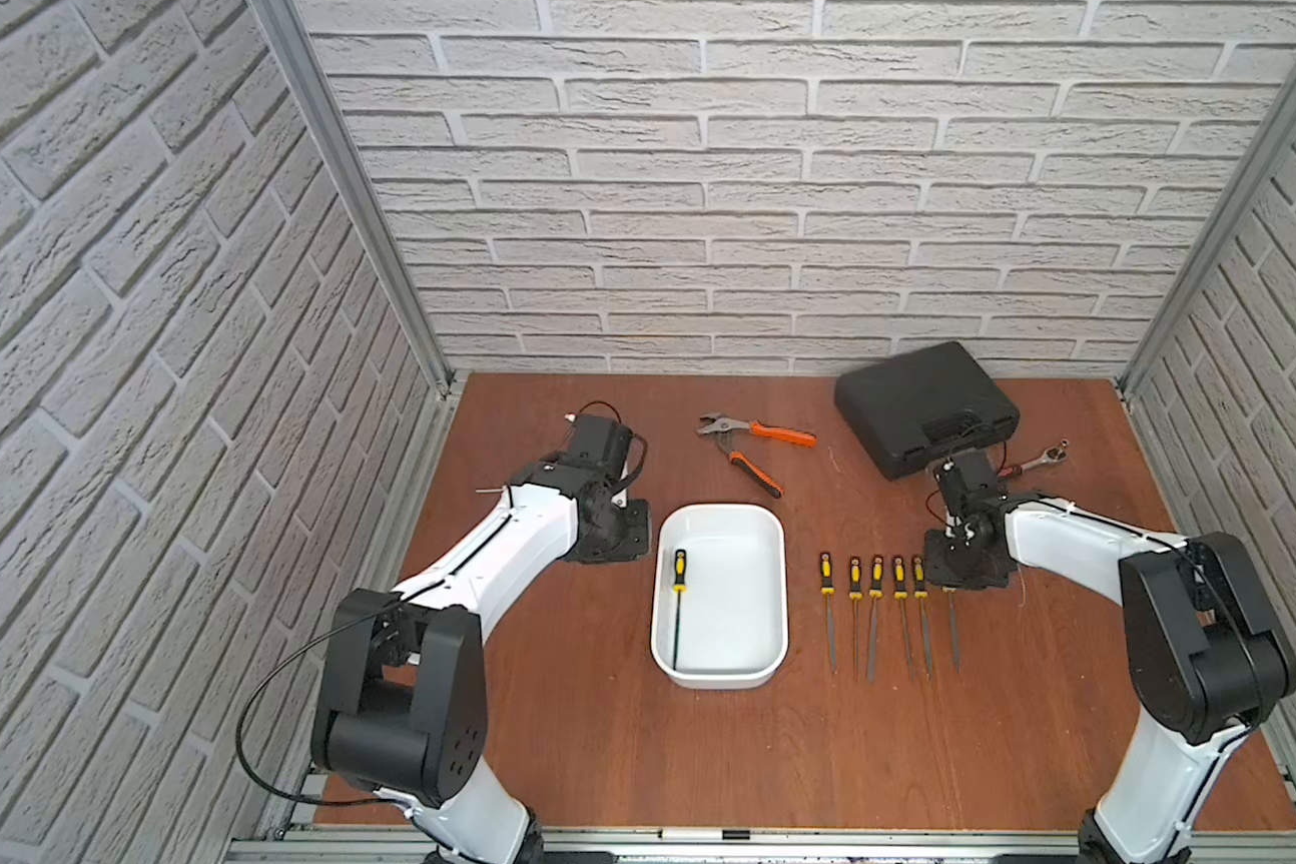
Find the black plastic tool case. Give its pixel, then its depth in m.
(909, 410), 1.127 m
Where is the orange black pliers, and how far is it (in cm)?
(723, 426), 115.0 cm
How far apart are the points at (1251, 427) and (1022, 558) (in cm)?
51.6
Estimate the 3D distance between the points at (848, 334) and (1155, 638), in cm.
77.6
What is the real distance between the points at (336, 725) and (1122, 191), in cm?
109.3
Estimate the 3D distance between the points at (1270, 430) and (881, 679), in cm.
59.9
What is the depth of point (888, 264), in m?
1.104
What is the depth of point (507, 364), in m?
1.256
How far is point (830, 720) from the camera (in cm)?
87.3
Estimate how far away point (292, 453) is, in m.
0.868
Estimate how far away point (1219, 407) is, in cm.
104.6
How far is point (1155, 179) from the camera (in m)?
0.990
